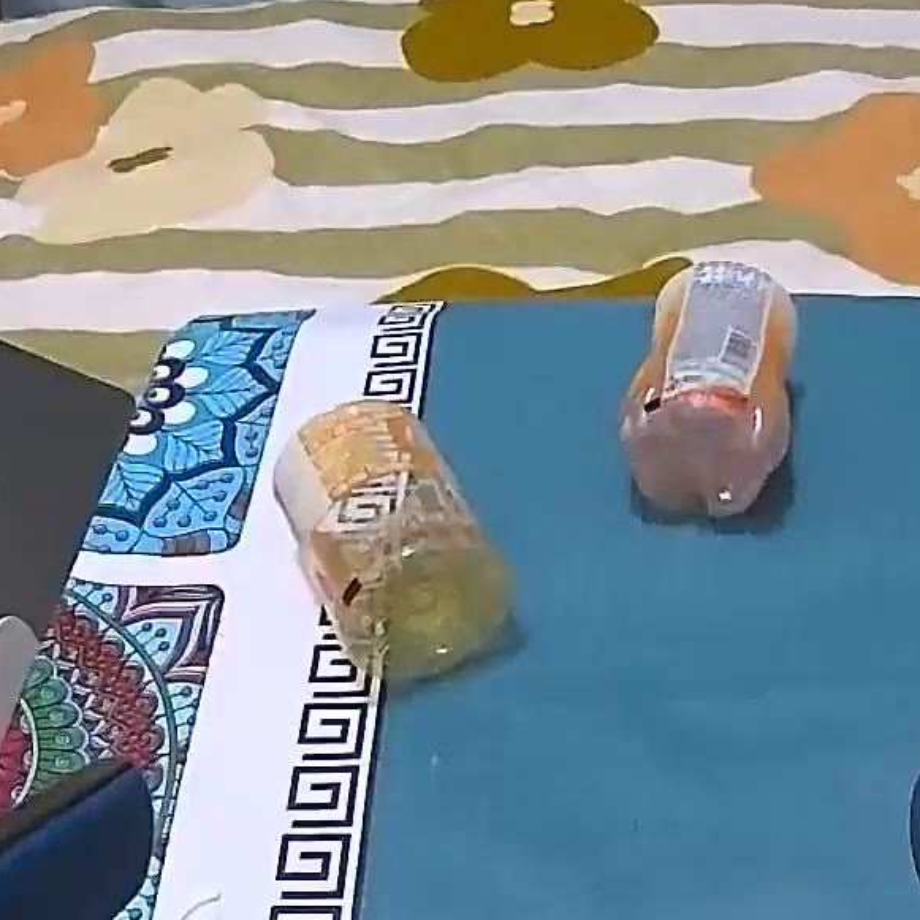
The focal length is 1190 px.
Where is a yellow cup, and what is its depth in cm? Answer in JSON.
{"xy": [396, 553], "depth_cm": 35.7}
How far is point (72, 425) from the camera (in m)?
0.726
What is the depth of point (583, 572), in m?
0.402
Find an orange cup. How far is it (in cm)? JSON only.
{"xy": [711, 388], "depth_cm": 37.1}
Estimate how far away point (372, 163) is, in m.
0.968
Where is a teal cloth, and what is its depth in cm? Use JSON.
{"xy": [683, 765], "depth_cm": 34.5}
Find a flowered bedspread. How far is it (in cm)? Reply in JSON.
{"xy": [711, 97], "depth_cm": 98.9}
